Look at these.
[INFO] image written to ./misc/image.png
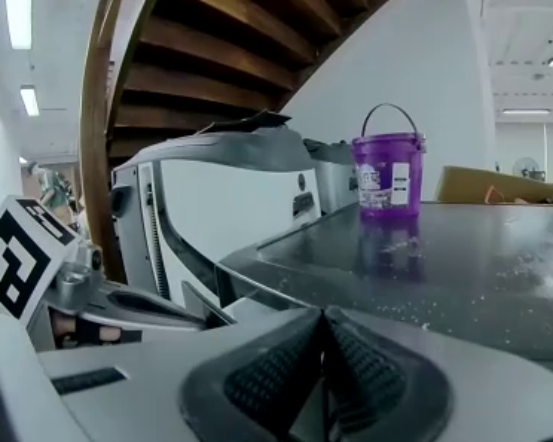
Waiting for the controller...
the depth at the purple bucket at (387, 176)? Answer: 15.6 in
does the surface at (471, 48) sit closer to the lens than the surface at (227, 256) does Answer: No
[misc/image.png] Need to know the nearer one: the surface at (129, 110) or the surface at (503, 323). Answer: The surface at (503, 323)
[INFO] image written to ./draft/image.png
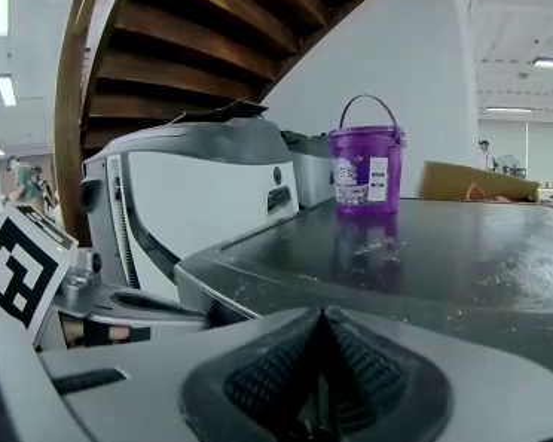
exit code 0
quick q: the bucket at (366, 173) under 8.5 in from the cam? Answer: No
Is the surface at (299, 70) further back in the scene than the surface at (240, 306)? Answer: Yes
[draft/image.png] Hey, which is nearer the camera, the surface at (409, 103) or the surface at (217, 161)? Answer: The surface at (217, 161)
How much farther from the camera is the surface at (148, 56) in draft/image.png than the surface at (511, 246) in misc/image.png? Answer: 33.8 in
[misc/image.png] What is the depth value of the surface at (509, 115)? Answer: 122.4 in
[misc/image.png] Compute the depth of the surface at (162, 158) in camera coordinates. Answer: 22.1 in
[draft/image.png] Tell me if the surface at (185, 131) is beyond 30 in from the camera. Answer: No
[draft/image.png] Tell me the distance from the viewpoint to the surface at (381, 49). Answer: 43.5 in
